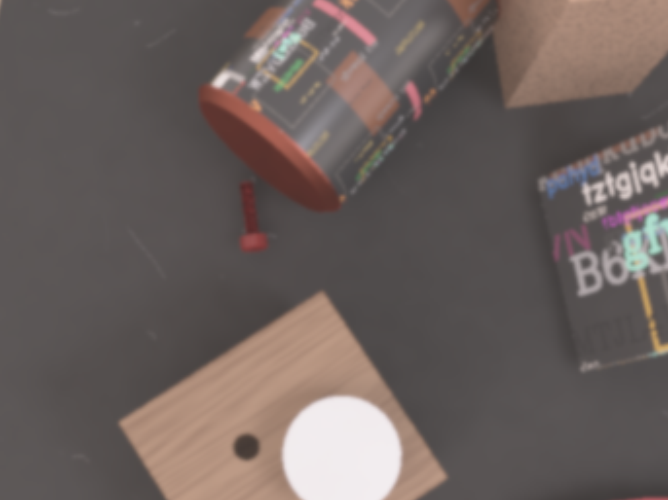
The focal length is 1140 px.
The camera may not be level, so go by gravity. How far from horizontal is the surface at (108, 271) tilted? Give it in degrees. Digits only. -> 0
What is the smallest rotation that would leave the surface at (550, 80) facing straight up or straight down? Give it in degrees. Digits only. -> 90
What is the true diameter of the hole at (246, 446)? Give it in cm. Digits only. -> 1.0
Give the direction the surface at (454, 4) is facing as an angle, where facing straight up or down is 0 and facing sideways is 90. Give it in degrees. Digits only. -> 40
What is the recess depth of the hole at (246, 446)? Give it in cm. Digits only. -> 1.6
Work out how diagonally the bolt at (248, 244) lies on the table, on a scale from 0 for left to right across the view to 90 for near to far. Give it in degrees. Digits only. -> 82
